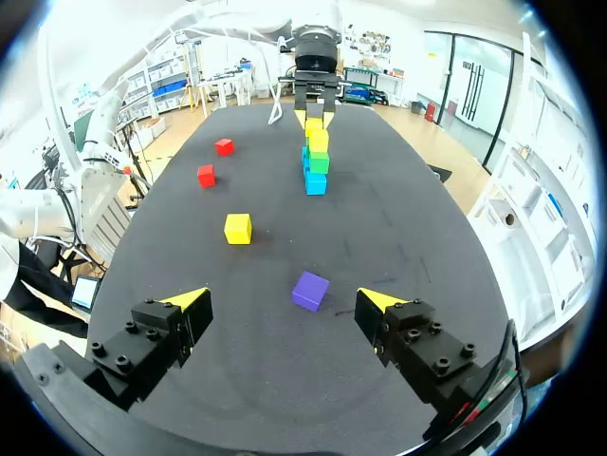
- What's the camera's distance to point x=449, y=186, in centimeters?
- 159.7 centimeters.
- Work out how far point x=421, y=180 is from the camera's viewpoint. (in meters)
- 0.370 meters.
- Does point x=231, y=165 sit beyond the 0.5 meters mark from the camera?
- No.
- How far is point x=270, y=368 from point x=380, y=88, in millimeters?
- 4810 millimeters.
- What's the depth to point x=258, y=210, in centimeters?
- 31.3 centimeters.
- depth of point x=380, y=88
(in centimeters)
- 334.1 centimeters.
